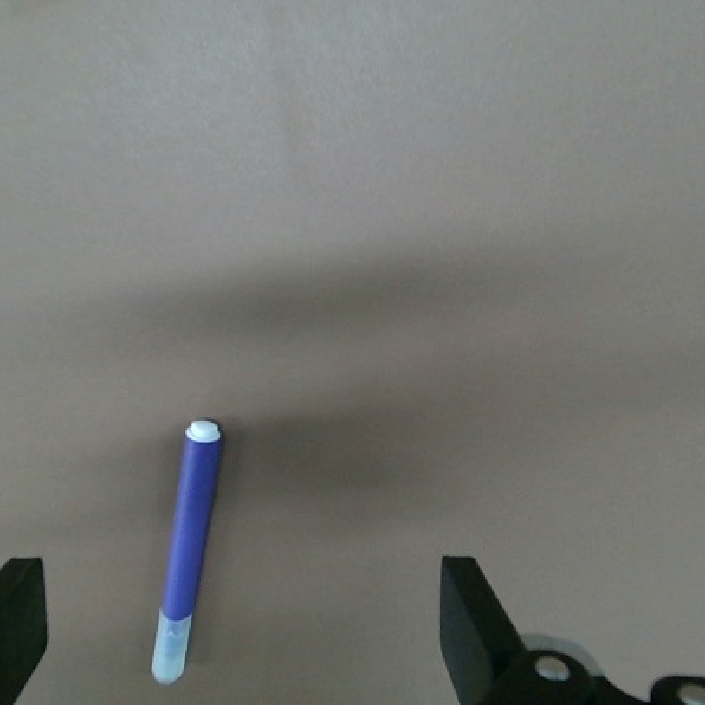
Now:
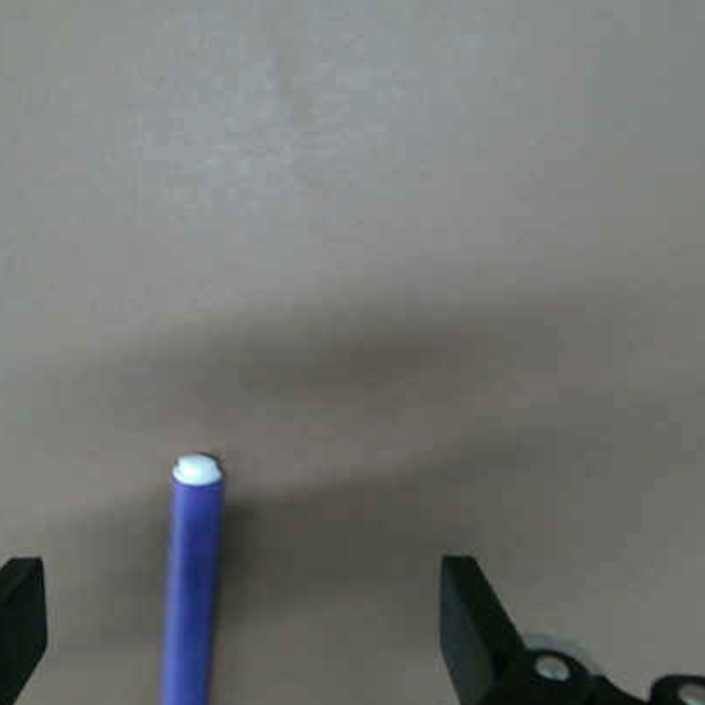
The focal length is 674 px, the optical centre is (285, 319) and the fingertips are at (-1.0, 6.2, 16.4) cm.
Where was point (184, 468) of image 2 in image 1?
[192, 429]
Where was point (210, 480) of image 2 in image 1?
[213, 439]
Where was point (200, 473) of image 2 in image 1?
[205, 433]
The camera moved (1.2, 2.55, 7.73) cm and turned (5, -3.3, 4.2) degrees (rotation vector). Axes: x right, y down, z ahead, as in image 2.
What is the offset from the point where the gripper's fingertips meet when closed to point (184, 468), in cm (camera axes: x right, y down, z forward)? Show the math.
Same point in image 1: (192, 429)
Lens distortion: small
Without the rotation = (192, 429) rotated by (-5, 3.3, -4.2) degrees = (240, 495)
Shift in x = 240 - 184 = 56 px
Pixels from centre = 240 - 285 = -45 px
Depth = (focal length · move right - pixels from centre · move ahead) / shift = (674 · 1.2 - (-45) · 7.73) / 56 = (808.8 - (-347.85)) / 56 = 1156.65 / 56 = 20.7 cm
Right of the camera = (x - centre x) · depth / focal length = (184 - 285) · 20.7 / 674 = -3.1 cm
Down from the camera = (y - centre y) · depth / focal length = (468 - 319) · 20.7 / 674 = 4.6 cm
From the fingertips = (right, down, depth) - fingertips = (-3.1, 4.6, 20.7) - (-1.0, 6.2, 16.4) = (-2.1, -1.6, 4.3) cm
Between the fingers? no
